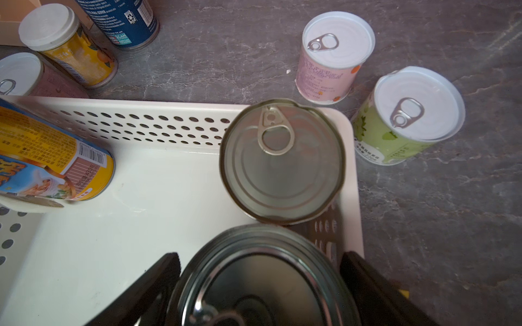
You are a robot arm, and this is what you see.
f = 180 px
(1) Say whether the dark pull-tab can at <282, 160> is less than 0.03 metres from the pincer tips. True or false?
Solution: false
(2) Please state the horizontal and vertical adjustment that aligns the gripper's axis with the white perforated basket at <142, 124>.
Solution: left by 0.118 metres, up by 0.035 metres
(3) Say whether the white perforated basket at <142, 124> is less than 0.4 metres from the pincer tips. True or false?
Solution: true
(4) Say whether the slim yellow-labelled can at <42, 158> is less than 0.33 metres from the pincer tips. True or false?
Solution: true
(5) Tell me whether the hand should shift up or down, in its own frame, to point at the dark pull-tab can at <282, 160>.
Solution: up
